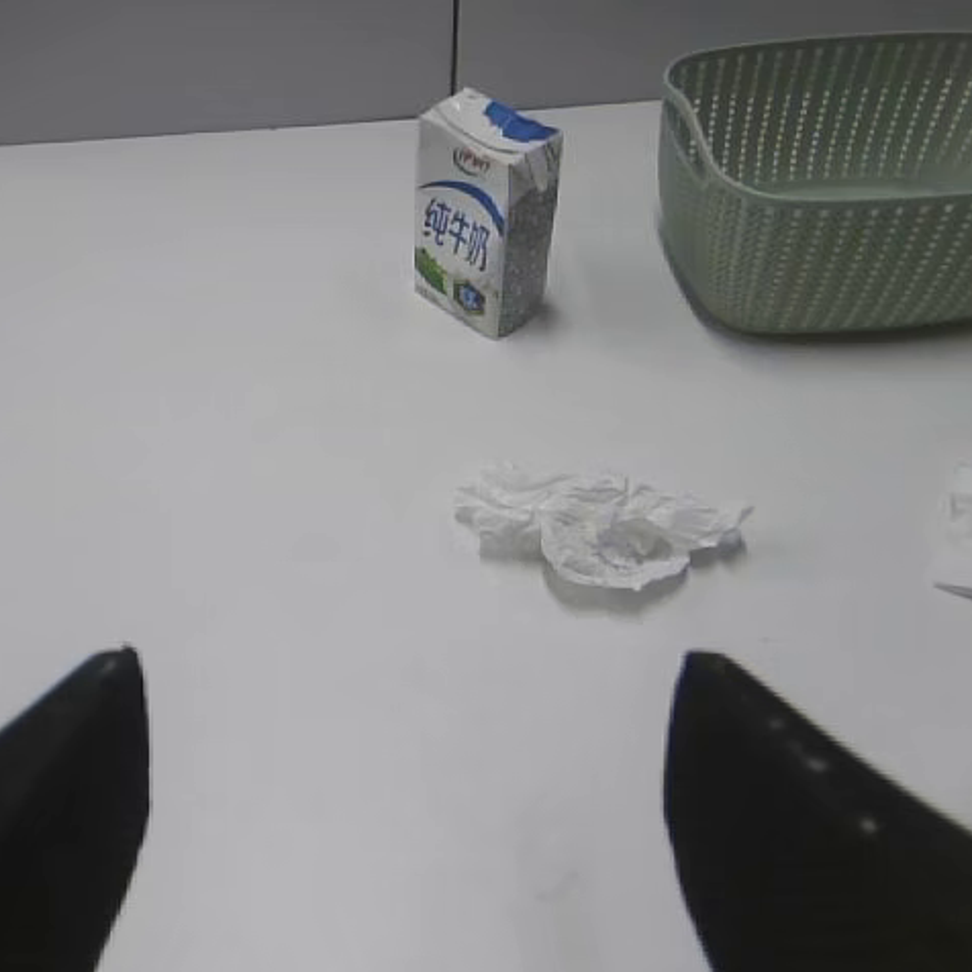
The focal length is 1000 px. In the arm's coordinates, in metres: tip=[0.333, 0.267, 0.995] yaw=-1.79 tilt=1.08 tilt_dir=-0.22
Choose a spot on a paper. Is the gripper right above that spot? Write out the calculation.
Paper: pixel (611, 531)
Where the gripper would land: below the image
Error right in the image ≈ 0.094 m
Error up in the image ≈ 0.204 m
Image right, in the arm's axes = (cos(yaw), sin(yaw)) = (cos(-1.79), sin(-1.79)) = (-0.217, -0.976)
Image up, in the arm's axes = (-sin(yaw), cos(yaw)) = (0.976, -0.217)
Move = error right × image right + error up × image up = 0.094 × (-0.217, -0.976) + 0.204 × (0.976, -0.217) = (0.179, -0.136) m
Target = tip + move = (0.333, 0.267) + (0.179, -0.136) = (0.512, 0.131) m
Distance to move = √(0.179² + (-0.136)²) = 0.225 m
Lined up (within 0.02 m)? 0.225 ≥ 0.02, so no
